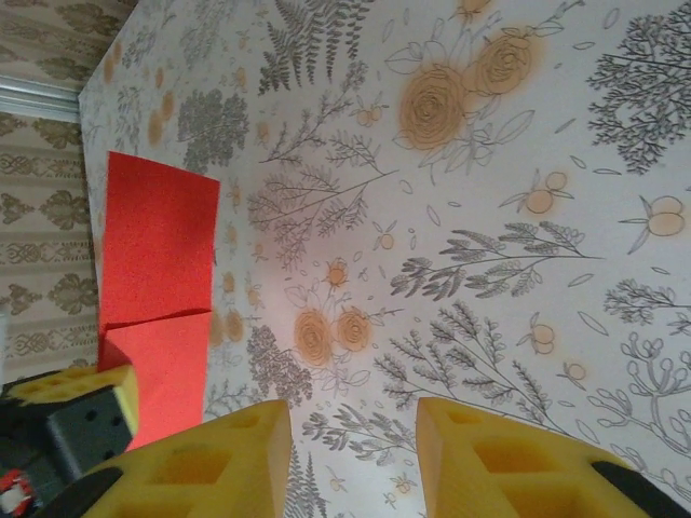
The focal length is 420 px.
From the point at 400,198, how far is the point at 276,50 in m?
0.162

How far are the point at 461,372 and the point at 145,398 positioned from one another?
0.191 m

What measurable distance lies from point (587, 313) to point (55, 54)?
29.41 inches

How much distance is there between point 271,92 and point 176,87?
0.549 ft

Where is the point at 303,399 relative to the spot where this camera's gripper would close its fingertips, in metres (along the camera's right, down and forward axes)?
(-0.035, 0.070, 0.221)

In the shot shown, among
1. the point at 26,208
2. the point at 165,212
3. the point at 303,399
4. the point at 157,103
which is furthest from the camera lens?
the point at 26,208

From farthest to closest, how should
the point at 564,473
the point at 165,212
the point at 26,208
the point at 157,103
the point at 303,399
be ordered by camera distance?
the point at 26,208 → the point at 157,103 → the point at 303,399 → the point at 165,212 → the point at 564,473

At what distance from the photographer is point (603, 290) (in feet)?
0.569

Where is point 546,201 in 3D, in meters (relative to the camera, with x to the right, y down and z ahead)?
(0.088, -0.026, 0.187)

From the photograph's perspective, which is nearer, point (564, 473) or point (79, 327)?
point (564, 473)

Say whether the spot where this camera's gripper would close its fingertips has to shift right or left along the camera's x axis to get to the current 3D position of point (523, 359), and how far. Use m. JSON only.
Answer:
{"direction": "right", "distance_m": 0.081}

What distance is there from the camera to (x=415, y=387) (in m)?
0.243

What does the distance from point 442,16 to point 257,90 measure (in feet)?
0.546

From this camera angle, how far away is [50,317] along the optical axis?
2.186 feet

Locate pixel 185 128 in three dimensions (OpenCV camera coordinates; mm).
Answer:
(-164, -130, 421)

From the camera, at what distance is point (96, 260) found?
65.9 cm

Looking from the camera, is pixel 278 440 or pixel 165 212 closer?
pixel 278 440

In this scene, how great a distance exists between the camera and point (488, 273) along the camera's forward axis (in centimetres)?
20.8

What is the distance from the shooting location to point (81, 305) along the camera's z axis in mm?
698

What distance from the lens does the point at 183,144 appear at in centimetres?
42.7

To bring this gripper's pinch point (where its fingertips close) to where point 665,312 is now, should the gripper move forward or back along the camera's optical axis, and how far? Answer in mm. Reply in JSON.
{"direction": "forward", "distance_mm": 66}

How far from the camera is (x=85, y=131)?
65.7 cm

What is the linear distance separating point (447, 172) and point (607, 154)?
74 mm

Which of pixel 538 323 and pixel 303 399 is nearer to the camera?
pixel 538 323

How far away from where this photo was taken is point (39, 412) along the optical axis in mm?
190

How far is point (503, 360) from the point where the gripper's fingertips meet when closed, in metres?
0.135

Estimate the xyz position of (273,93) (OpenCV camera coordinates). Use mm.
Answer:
(-57, -125, 318)
